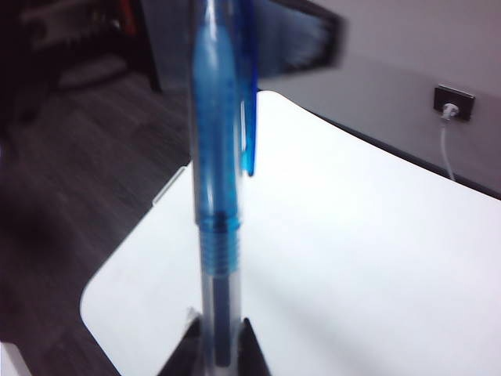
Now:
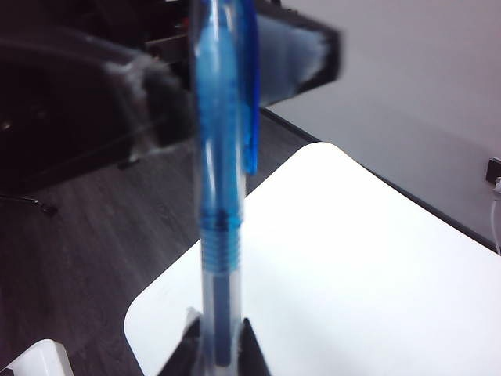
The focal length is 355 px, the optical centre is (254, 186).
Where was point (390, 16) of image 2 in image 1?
out of view
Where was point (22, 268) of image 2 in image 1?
out of view
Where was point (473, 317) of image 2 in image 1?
[430, 243]
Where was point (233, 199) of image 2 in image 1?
moved
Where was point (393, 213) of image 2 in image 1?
[343, 153]
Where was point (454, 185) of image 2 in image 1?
[404, 118]
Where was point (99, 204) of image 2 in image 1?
[49, 193]
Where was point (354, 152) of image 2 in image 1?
[305, 100]
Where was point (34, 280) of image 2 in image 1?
out of view
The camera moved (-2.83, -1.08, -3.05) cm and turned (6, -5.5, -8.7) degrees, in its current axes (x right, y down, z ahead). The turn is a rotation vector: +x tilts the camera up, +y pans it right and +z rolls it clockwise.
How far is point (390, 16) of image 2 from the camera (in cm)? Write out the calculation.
Match in image 1: out of view, so can't triangulate
Estimated depth ≈ 83.4 cm
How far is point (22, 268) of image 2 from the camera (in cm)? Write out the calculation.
Match in image 1: out of view, so can't triangulate
Estimated depth ≈ 171.0 cm
